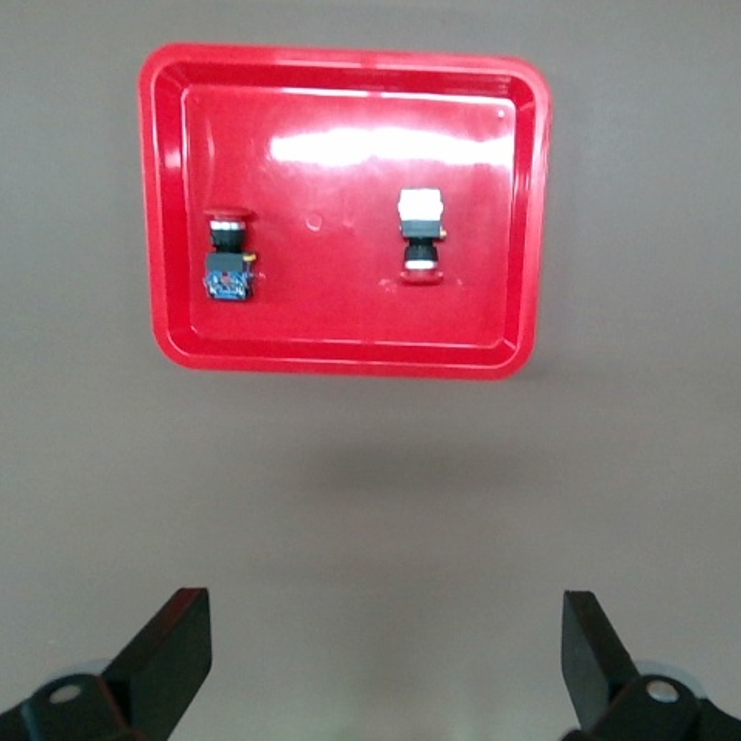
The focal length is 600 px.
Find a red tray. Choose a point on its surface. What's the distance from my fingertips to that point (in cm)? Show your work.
Where the fingertips would meet: at (388, 603), depth ≈ 16.4 cm
Red tray: at (329, 203), depth ≈ 52.3 cm
Ahead = object depth - fingertip depth = 52.3 - 16.4 = 35.9 cm
Right of the fingertips ≈ -7.4 cm
Down from the fingertips ≈ -21.5 cm
Total distance = sqrt(ahead^2 + right^2 + down^2) = sqrt(35.9^2 + (-7.4)^2 + (-21.5)^2) = 42.5 cm
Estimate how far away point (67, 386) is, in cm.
55.7
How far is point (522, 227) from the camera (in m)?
0.508
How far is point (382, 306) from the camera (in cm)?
54.3
